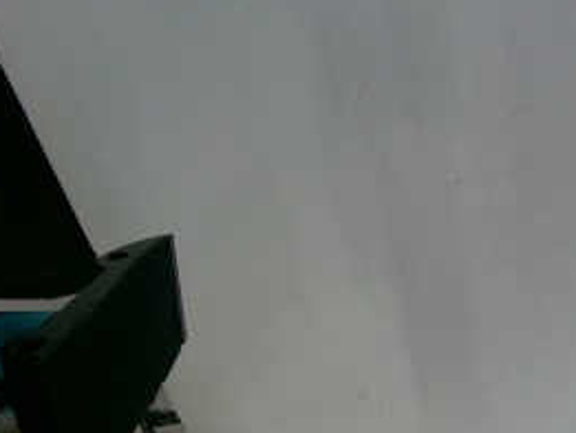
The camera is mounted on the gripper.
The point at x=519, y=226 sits 7.8 in from the camera.
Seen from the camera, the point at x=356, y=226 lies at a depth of 8.2 in.
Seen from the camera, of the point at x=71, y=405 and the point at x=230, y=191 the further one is the point at x=230, y=191.
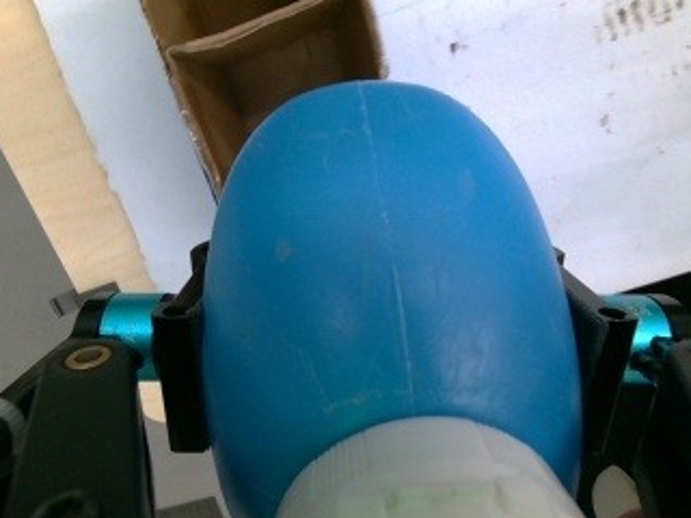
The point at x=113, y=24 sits 14.3 in from the camera.
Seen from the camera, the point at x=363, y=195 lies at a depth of 2.9 in.
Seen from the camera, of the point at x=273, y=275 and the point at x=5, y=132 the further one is the point at x=5, y=132.
